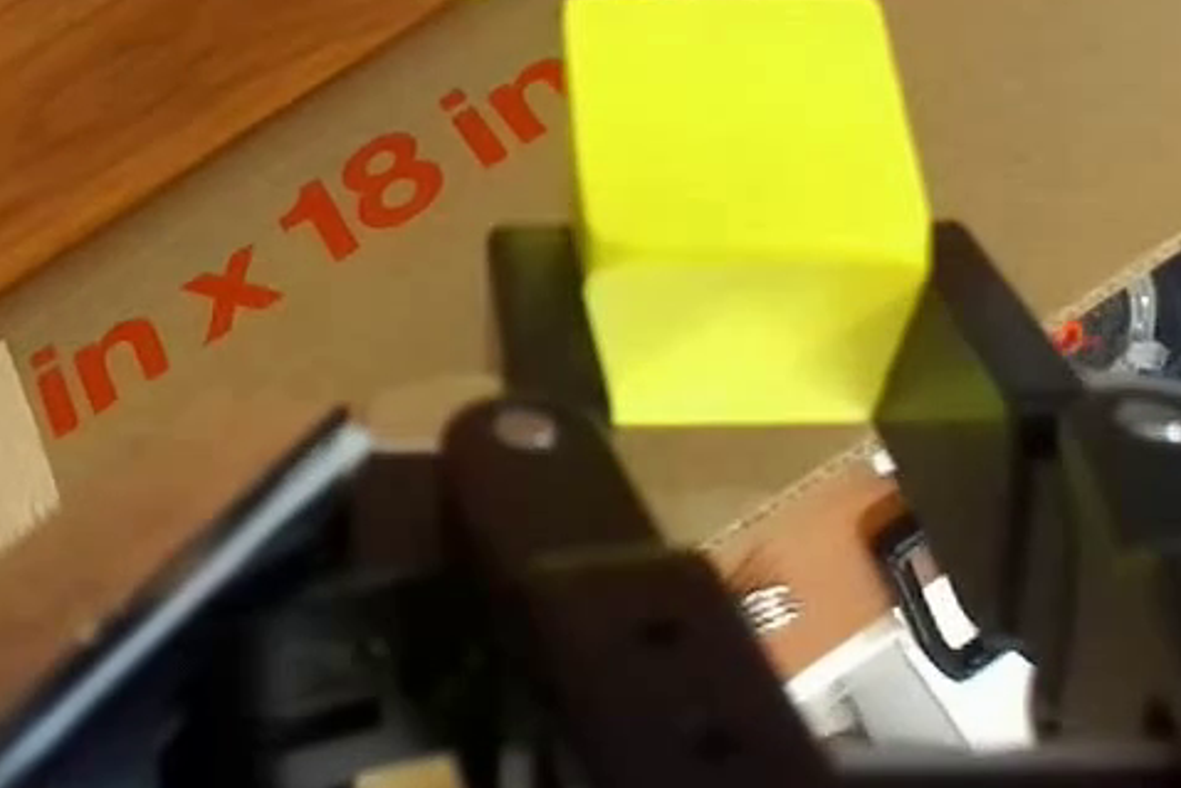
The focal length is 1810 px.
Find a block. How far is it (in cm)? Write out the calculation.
Location: (739, 122)
Edges: (579, 208), (927, 208)
Span in pixels = 927 - 579 = 348 px
Real span ≈ 3.1 cm
Distance = focal length · real span / span in pixels = 1810 · 3.1 / 348 = 16.1 cm
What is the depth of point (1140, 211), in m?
0.36
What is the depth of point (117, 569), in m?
0.11
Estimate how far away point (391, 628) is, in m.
0.12
